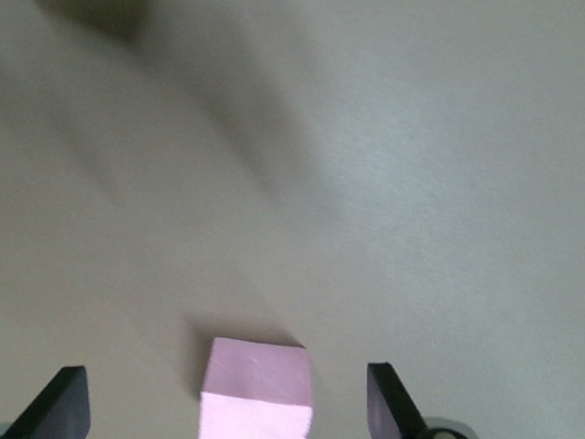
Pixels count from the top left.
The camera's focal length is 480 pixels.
Seen from the gripper's frame, the fingertips reach the pink block at pixel (x=255, y=410) by moving 0.9 cm right, 7.5 cm down and 10.0 cm forward.
